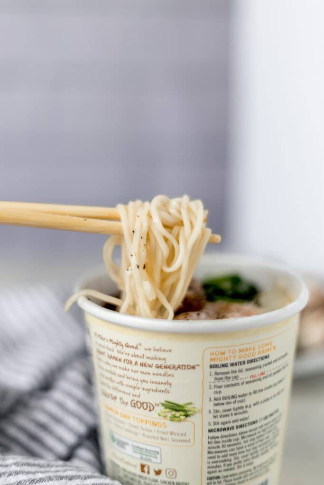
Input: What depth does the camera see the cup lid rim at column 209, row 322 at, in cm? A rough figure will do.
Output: Depth: 31 cm.
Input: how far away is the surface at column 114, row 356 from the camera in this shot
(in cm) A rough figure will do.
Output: Around 33 cm.
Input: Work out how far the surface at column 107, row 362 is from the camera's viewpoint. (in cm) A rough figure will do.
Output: That's 33 cm.
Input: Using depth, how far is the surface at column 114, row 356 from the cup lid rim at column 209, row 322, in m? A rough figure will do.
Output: I'd say 0.05 m.
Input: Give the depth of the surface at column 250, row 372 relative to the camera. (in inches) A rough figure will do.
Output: Somewhere near 13 in.
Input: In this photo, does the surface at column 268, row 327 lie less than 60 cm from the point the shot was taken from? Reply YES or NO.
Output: YES.
